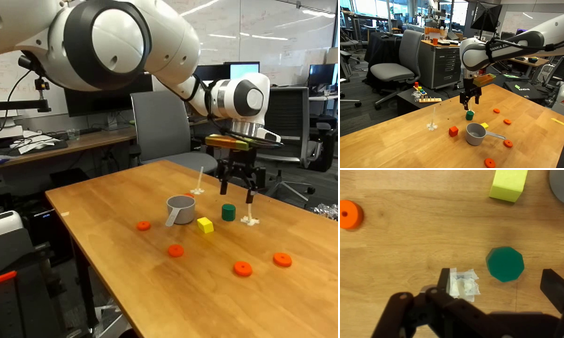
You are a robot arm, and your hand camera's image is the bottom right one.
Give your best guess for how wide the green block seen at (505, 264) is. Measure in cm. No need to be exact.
Around 4cm
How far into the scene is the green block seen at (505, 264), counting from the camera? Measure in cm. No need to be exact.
Around 18cm
